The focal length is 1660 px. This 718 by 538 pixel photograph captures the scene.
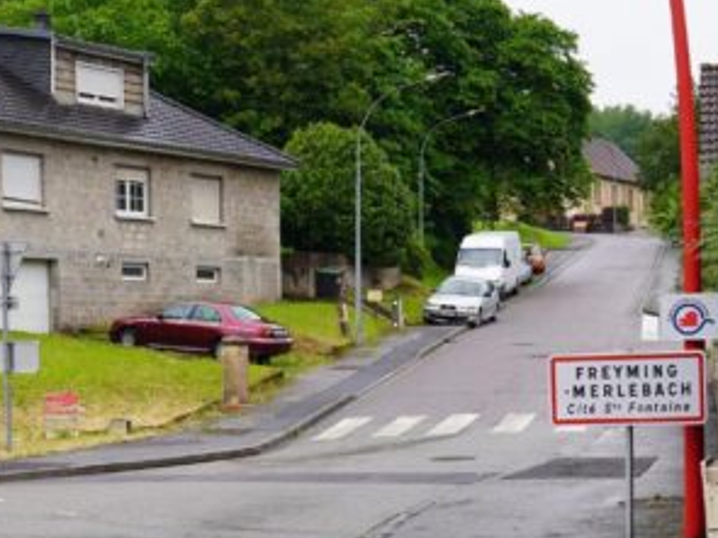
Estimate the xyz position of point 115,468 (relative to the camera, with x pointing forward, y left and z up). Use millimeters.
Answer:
(27064, 3984, -3264)

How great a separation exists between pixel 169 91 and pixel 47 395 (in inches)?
1333

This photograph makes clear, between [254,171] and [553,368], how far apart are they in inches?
1407

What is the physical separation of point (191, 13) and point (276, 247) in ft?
52.5

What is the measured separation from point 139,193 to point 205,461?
18.5 metres

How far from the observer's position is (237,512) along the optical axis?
19.8m

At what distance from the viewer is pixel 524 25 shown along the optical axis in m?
71.5

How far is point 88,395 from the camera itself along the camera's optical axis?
34.4m

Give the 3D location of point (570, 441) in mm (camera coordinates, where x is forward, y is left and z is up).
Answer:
(29098, -3724, -3038)

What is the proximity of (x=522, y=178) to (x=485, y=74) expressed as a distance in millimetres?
5094

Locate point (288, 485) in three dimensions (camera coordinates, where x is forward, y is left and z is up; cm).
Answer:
(2323, 99, -304)

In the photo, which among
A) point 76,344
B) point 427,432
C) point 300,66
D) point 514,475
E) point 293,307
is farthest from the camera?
point 300,66

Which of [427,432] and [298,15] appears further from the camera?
[298,15]

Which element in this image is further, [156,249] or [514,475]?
[156,249]

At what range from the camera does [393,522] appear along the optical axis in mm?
17767

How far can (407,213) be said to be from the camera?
59.1 metres

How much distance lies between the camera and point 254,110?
63.4 m

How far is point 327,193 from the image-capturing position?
56825 mm

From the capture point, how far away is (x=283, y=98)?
207 ft

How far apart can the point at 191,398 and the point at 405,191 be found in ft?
82.1

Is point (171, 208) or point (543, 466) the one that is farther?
point (171, 208)

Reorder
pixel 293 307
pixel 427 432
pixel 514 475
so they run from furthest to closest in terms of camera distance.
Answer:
pixel 293 307 → pixel 427 432 → pixel 514 475

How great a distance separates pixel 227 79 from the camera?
65.0 meters
